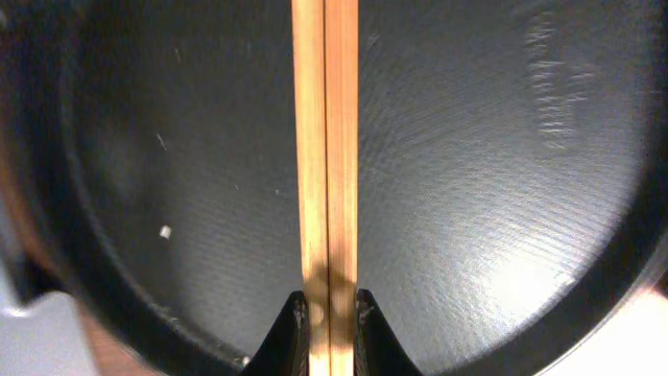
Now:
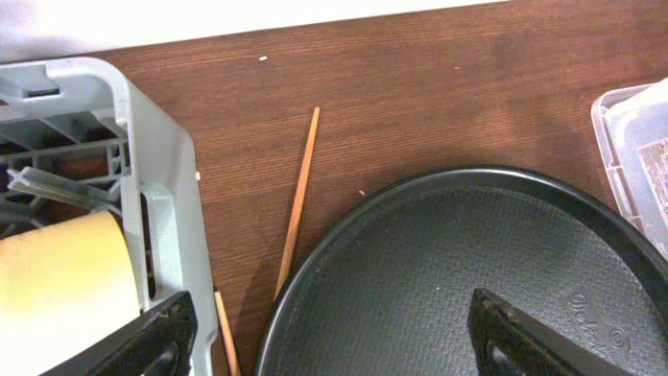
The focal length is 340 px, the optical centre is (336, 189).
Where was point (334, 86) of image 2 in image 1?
out of view
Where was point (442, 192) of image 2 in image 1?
out of view
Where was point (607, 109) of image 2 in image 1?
out of view
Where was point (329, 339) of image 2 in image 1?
[131, 42]
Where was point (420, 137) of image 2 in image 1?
out of view
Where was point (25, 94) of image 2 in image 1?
out of view
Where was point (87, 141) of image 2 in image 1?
out of view
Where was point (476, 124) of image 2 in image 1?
out of view
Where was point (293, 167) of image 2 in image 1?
out of view
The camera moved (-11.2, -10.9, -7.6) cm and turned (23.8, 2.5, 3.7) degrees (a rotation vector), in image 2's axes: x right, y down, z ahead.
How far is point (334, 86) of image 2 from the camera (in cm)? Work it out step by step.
Same point in image 1: out of view, so can't triangulate
Depth: about 30.9 cm
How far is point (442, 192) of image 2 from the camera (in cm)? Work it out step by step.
Same point in image 1: out of view, so can't triangulate
Depth: about 29.1 cm
